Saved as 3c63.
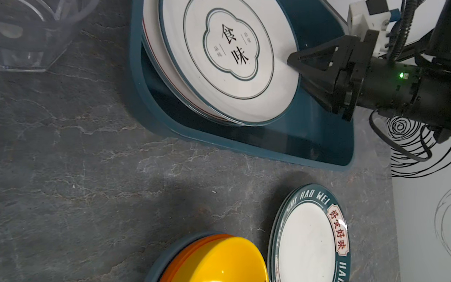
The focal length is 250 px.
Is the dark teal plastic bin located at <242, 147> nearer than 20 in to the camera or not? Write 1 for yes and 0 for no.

1

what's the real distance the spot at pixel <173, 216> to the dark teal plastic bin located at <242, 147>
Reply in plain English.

My estimate is 4 in.

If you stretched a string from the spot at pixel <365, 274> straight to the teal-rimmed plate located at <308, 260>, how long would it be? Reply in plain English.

It comes to 9 in.

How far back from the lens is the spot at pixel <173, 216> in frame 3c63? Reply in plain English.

It's roughly 10 in from the lens.

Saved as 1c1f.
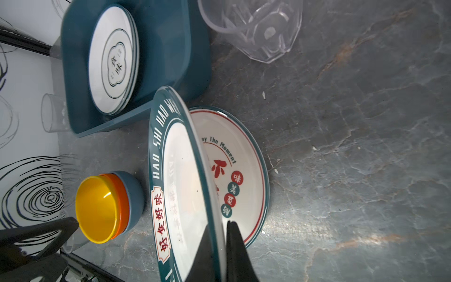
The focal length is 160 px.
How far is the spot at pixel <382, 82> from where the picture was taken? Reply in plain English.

It's roughly 6 in from the lens.

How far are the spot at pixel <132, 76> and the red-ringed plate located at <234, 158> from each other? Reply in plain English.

My estimate is 9 in.

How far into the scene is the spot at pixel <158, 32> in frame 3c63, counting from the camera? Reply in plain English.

10 in.

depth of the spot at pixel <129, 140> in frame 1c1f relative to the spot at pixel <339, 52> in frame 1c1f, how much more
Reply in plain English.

8 in more distance.

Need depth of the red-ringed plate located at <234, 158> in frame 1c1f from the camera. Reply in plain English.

That's 9 in.

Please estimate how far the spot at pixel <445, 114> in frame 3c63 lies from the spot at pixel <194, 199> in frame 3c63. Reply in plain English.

11 in

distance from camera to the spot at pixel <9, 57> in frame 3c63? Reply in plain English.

It's roughly 8 in from the lens.

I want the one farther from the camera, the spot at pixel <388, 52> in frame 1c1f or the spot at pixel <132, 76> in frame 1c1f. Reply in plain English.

The spot at pixel <132, 76> in frame 1c1f sits farther back.

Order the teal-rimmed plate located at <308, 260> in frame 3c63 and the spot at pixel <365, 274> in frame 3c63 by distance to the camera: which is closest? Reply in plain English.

The teal-rimmed plate located at <308, 260> in frame 3c63 is closer to the camera.

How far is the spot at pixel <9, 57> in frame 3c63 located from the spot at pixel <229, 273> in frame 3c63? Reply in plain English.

About 10 in apart.

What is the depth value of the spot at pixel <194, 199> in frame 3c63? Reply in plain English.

It's about 11 in away.

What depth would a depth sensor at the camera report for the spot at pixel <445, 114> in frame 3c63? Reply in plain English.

10 in.

